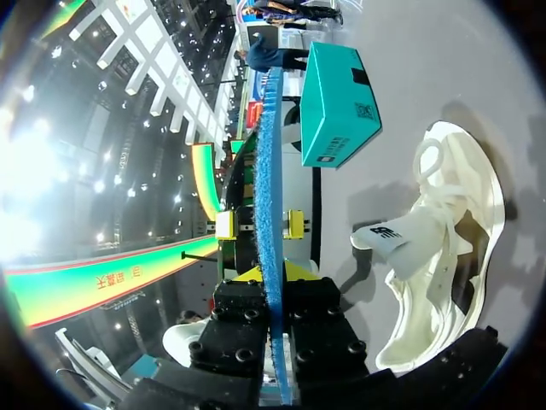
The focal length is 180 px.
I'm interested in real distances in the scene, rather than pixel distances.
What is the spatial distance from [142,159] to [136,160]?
20.5cm

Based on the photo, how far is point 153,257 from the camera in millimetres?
4511

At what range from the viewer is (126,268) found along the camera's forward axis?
3.581m

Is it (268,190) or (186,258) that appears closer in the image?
(268,190)

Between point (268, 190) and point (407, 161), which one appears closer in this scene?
point (268, 190)

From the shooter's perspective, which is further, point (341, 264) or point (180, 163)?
point (180, 163)

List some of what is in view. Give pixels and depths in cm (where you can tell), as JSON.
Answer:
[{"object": "shoe", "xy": [444, 255]}, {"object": "teal box", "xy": [341, 102], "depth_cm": 34.1}]

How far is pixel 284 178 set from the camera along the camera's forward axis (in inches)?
102.10

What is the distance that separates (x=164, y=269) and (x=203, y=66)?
8505 mm

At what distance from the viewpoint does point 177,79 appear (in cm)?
500.2

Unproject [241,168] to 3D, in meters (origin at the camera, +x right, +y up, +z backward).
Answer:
(-0.524, 0.444, -2.751)

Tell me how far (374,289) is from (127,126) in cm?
624.2

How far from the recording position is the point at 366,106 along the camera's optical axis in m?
0.342

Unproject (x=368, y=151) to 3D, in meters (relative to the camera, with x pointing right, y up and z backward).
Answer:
(0.244, 0.120, -0.419)

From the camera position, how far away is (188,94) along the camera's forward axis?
18.954ft

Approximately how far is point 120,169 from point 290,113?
4.896 meters

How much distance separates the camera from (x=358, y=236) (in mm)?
125

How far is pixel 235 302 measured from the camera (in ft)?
0.227
